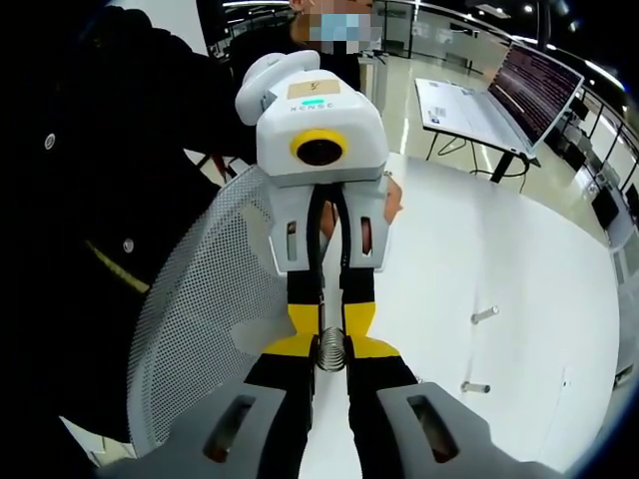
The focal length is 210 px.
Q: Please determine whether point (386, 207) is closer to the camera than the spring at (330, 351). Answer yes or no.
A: No.
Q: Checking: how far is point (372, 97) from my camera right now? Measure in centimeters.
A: Depth: 165.9 centimeters.
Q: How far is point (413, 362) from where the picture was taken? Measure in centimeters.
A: Around 23.9 centimeters.
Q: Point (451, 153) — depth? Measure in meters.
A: 1.665 meters from the camera.
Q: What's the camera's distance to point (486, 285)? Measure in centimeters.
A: Looks like 28.2 centimeters.
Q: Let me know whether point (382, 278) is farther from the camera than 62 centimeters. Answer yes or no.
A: No.
